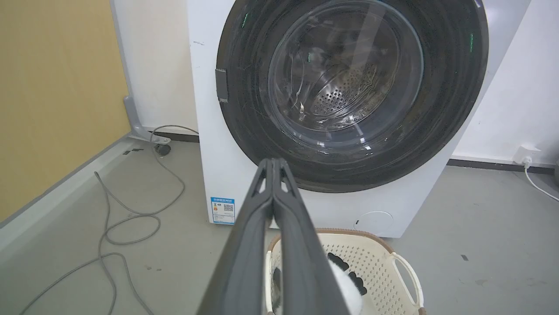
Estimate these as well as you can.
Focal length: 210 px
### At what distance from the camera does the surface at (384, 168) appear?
around 49.0 cm

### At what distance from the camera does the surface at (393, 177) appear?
around 49.5 cm

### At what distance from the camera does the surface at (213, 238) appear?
around 66.1 cm

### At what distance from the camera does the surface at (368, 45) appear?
around 41.9 cm

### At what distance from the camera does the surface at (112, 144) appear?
around 92.1 cm

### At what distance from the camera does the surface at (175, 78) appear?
around 96.9 cm

